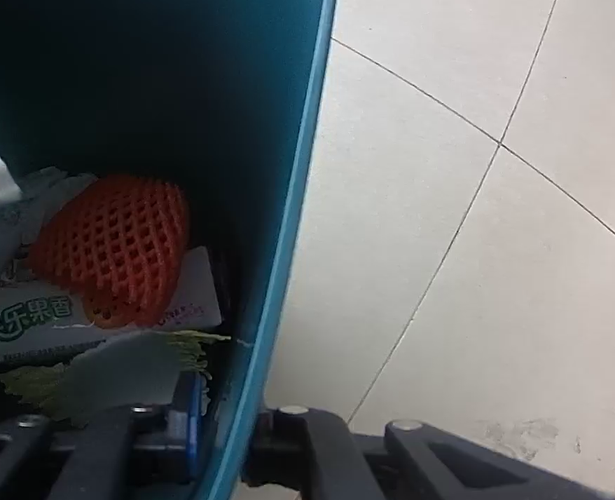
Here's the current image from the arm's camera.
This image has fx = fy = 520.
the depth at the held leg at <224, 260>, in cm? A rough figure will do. not in view
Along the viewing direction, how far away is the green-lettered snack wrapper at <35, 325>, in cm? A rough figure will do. 26 cm
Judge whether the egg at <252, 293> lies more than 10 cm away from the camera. no egg in this image
